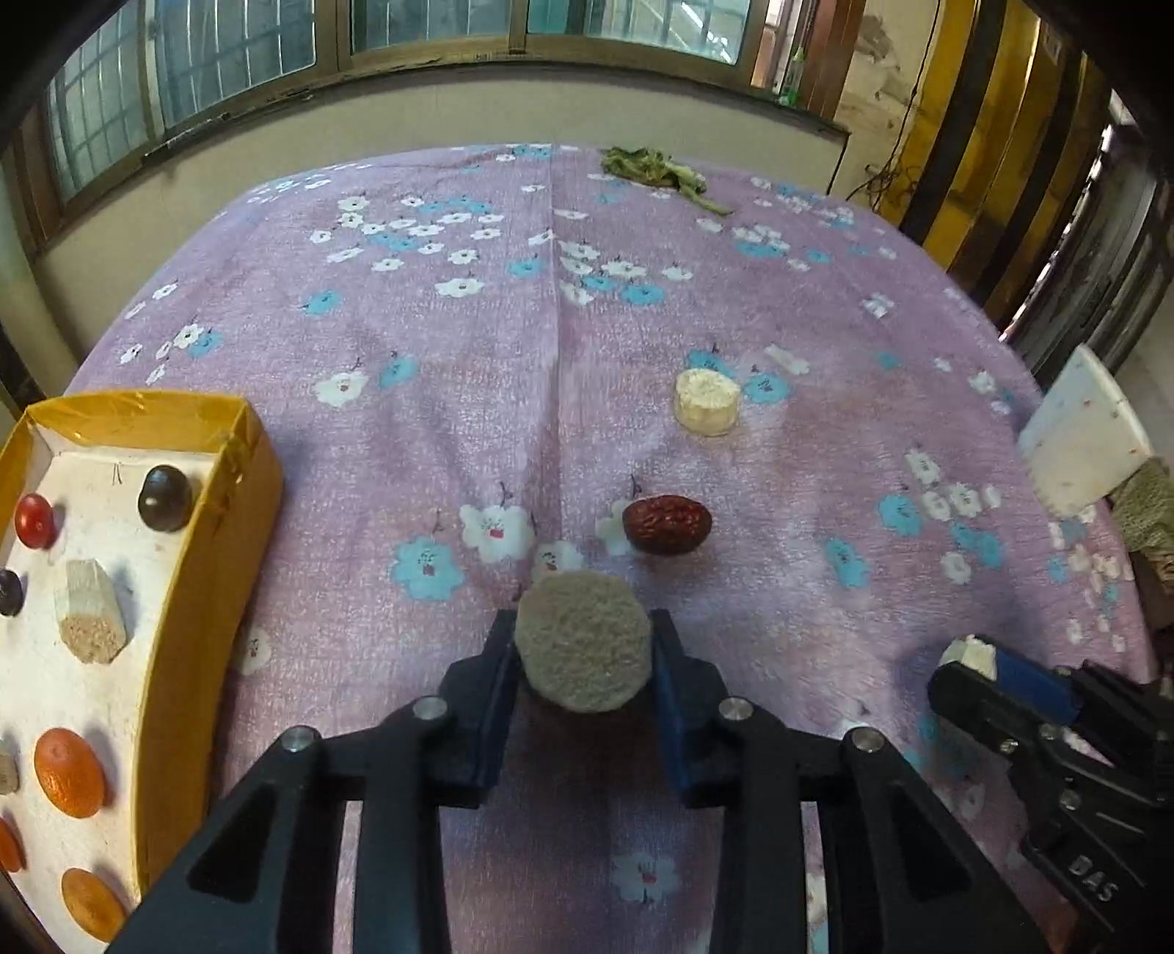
At what distance from the camera does the round beige slice at pixel (584,643) appear?
Around 0.098 m

Which is nearer in depth, the pale round slice at pixel (706,402) or the yellow box?
The yellow box

Let's figure out how wide the red date is.
Around 0.020 m

What depth does the camera see the red date at?
Around 0.139 m

